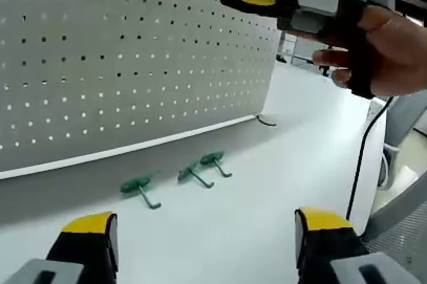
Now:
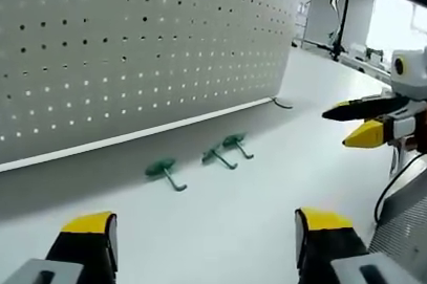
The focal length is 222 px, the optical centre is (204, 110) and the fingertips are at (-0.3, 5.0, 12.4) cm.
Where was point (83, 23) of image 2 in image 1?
[64, 40]
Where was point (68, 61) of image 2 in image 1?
[51, 77]
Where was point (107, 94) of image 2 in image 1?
[86, 111]
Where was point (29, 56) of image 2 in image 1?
[13, 70]
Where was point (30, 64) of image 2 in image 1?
[14, 78]
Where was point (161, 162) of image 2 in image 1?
[137, 180]
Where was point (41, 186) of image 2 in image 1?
[21, 198]
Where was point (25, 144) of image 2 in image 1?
[7, 156]
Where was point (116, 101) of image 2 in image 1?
[95, 117]
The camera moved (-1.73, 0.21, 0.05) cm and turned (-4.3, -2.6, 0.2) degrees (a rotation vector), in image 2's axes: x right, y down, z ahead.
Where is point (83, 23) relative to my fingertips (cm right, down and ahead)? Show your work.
In image 1: (64, 40)
Lens distortion: too large to triangulate
Depth ≈ 21.4 cm
Right of the camera ≈ -13.9 cm
Down from the camera ≈ -10.0 cm
From the fingertips = (right, down, depth) - fingertips = (-13.9, -10.0, 21.4) - (-0.3, 5.0, 12.4) = (-13.6, -15.0, 9.0) cm
Between the fingers? no
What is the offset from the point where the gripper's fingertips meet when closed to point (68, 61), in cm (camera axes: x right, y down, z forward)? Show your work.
In image 1: (51, 77)
Lens distortion: too large to triangulate
Depth ≈ 22.2 cm
Right of the camera ≈ -15.9 cm
Down from the camera ≈ -5.8 cm
From the fingertips = (right, down, depth) - fingertips = (-15.9, -5.8, 22.2) - (-0.3, 5.0, 12.4) = (-15.6, -10.8, 9.8) cm
Between the fingers? no
